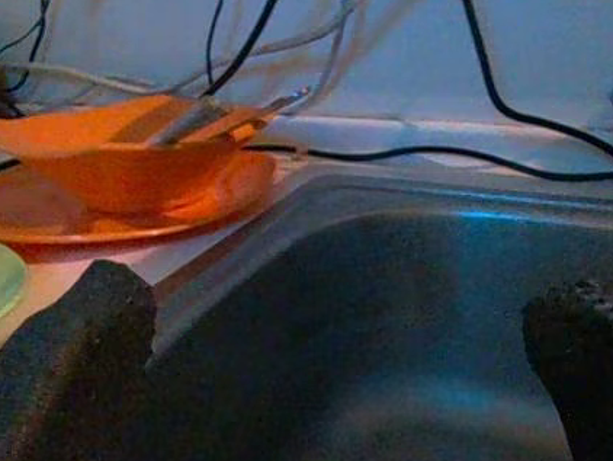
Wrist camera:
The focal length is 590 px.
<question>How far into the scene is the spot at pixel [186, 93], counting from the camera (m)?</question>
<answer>About 0.582 m</answer>
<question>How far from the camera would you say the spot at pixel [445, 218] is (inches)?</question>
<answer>About 17.1 in</answer>
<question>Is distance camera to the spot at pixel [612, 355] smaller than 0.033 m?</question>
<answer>No</answer>
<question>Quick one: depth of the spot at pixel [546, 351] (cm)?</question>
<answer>About 9.5 cm</answer>
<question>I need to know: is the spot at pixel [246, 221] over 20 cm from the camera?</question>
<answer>Yes</answer>
